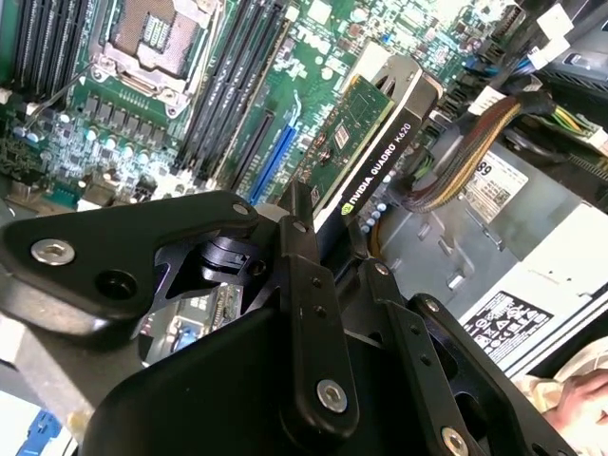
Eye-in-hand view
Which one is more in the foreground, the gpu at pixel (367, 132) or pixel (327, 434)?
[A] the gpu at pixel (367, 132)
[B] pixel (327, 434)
[B] pixel (327, 434)
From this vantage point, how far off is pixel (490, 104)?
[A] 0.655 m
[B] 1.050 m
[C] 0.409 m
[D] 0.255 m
[D] 0.255 m
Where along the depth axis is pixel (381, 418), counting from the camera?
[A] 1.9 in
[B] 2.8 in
[B] 2.8 in
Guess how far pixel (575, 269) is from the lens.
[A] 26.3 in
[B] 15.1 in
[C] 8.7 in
[C] 8.7 in
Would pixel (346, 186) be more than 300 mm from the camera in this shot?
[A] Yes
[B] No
[B] No
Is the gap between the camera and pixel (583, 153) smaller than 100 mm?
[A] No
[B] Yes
[A] No
